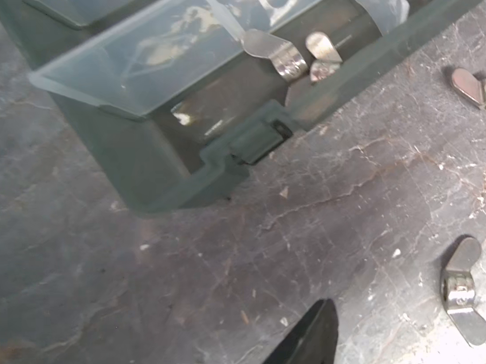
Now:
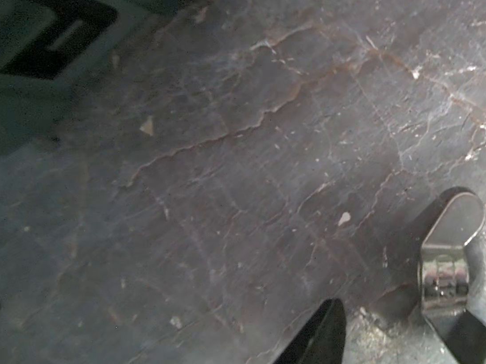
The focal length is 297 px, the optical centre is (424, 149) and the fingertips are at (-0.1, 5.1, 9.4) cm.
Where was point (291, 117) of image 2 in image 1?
[369, 190]
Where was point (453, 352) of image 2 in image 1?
[466, 337]
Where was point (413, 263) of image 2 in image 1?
[438, 284]
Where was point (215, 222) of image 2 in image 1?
[317, 253]
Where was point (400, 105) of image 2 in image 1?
[432, 184]
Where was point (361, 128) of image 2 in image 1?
[409, 197]
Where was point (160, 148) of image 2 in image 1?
[290, 206]
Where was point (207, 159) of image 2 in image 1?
[317, 213]
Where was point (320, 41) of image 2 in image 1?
[388, 147]
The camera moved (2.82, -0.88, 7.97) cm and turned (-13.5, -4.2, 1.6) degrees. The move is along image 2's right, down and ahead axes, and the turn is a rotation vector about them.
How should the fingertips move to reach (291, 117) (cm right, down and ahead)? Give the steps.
In image 1: (369, 190)
Lens distortion: small
Without the rotation = (369, 190) rotated by (13.5, 4.2, -1.6) degrees = (392, 121)
Shift in x = 392 − 291 = 101 px
Pixels from centre = 392 − 424 = -32 px
Depth = (focal length × move right − pixels from centre × move ahead) / shift = (297 × 2.82 − (-32) × 7.97) / 101 = (837.54 − (-255.04)) / 101 = 1092.58 / 101 = 10.8 cm
Right of the camera = (x − centre x) × depth / focal length = (291 − 424) × 10.8 / 297 = -4.8 cm
Down from the camera = (y − centre y) × depth / focal length = (117 − 149) × 10.8 / 297 = -1.2 cm
From the fingertips = (right, down, depth) − fingertips = (-4.8, -1.2, 10.8) − (-0.1, 5.1, 9.4) = (-4.7, -6.3, 1.4) cm
Is that point where the fingertips would close? no
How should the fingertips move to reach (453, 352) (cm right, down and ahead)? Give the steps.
In image 1: (466, 337)
Lens distortion: small
Without the rotation = (466, 337) rotated by (13.5, 4.2, -1.6) degrees = (487, 251)
Shift in y = 251 − 352 = -101 px
Pixels from centre = 251 − 149 = 102 px
Depth = (focal length × move down − pixels from centre × move ahead) / shift = (297 × (-0.88) − 102 × 7.97) / (-101) = (-261.36 − 812.94) / (-101) = -1074.3 / (-101) = 10.6 cm
Right of the camera ≈ 1.0 cm
Down from the camera ≈ 6.8 cm
From the fingertips = (right, down, depth) − fingertips = (1.0, 6.8, 10.6) − (-0.1, 5.1, 9.4) = (1.1, 1.7, 1.2) cm
Is that point where the fingertips would close? no
